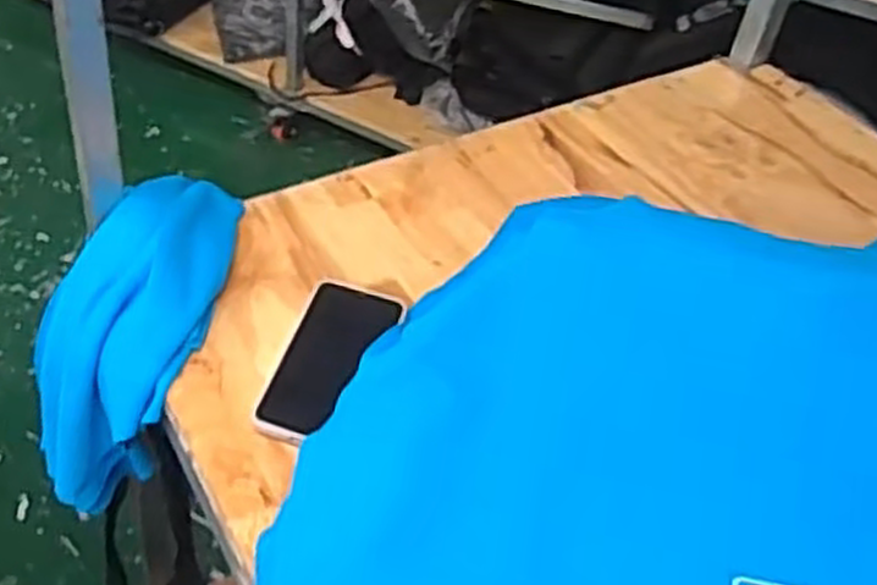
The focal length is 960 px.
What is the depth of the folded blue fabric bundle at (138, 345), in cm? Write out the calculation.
Edge pixels: (185, 175), (58, 499)
Physical size ≈ 29.7 cm
Apparent size = √((185 − 58)² + (499 − 175)²) = 348 px
Depth = focal length × physical size / apparent size = 960 × 29.7 / 348 = 81.9 cm
